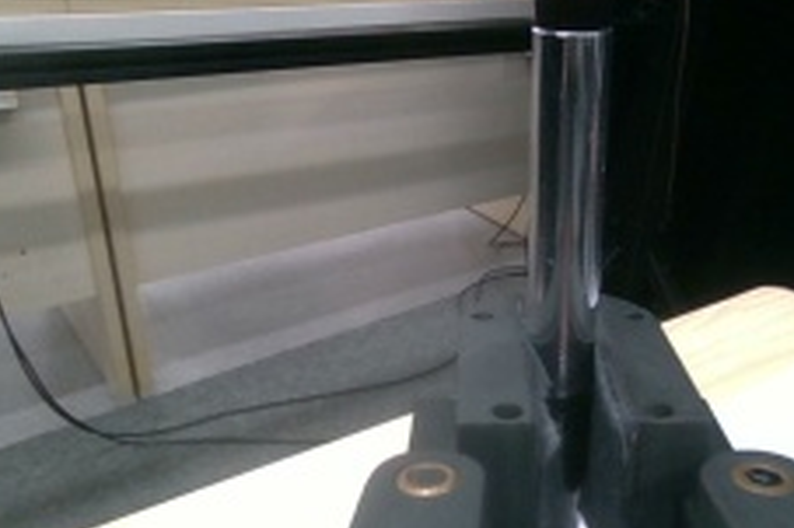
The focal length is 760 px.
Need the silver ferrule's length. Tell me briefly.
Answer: Looks like 42 millimeters.
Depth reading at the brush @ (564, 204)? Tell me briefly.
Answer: I'd estimate 86 millimeters.
